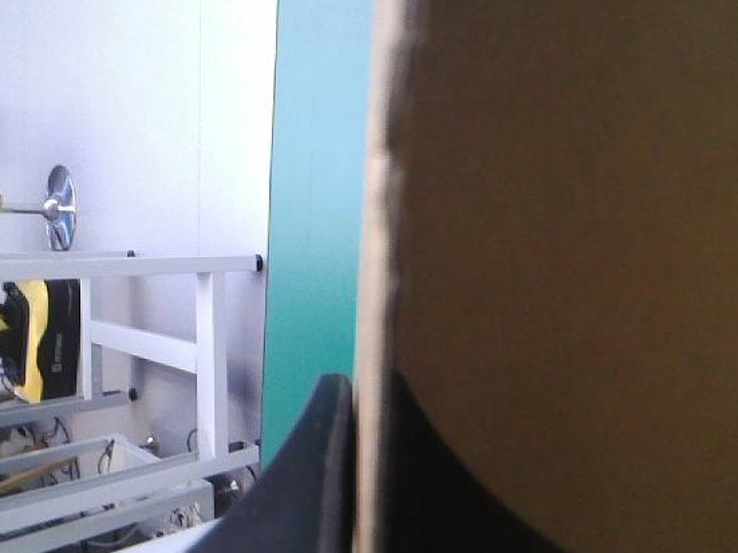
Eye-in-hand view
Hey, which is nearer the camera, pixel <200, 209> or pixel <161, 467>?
Pixel <161, 467>
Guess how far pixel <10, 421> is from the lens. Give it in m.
2.42 m
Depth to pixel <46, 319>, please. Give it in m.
3.01 m
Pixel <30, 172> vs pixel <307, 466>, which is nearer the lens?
Pixel <307, 466>
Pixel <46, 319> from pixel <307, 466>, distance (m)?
3.27 m
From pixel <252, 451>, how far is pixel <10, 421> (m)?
1.03 m
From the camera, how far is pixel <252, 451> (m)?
2.02 m
